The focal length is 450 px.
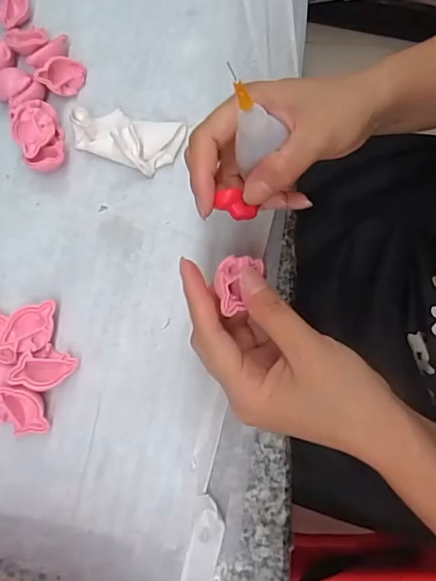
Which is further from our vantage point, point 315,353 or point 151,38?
point 151,38

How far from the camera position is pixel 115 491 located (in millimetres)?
298

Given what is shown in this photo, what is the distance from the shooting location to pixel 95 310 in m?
0.307

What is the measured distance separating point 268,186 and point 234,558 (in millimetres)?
214

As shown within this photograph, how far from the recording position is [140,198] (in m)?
0.315

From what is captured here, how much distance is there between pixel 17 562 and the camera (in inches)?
11.81

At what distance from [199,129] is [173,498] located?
0.699ft

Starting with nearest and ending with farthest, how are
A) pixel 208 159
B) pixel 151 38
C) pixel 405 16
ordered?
1. pixel 208 159
2. pixel 151 38
3. pixel 405 16

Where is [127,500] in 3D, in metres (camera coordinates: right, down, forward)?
(-0.052, 0.117, 0.297)

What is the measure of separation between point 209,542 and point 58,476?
96mm

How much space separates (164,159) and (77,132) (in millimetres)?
68

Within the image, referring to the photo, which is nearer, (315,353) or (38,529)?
(315,353)

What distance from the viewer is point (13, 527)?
30.1 centimetres

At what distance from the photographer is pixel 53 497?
30.0cm

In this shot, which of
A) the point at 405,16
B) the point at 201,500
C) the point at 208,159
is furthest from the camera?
the point at 405,16

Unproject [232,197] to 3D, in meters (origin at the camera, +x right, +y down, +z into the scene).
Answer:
(0.007, -0.049, 0.226)

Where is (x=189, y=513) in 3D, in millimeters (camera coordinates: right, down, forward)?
(-16, 124, 293)

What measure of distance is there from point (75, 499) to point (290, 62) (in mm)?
324

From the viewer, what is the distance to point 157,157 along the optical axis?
315 mm

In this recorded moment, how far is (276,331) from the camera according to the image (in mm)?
230

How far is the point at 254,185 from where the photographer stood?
0.224m

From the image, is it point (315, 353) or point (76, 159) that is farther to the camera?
point (76, 159)
